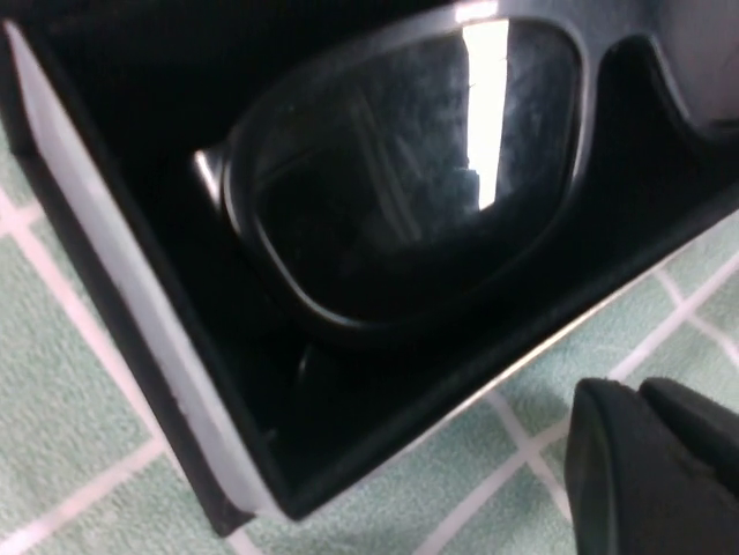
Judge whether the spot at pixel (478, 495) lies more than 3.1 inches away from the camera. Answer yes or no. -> Yes
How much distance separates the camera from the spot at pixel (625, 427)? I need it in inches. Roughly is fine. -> 4 inches
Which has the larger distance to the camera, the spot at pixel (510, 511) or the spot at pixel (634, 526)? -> The spot at pixel (510, 511)
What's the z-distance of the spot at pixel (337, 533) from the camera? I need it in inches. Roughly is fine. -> 4 inches
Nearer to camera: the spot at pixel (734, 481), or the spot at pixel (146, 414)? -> The spot at pixel (734, 481)
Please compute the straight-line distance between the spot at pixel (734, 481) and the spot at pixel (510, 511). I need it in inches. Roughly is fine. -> 2 inches
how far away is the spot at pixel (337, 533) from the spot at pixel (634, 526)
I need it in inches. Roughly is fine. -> 2 inches
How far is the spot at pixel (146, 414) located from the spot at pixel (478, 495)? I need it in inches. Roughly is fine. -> 2 inches
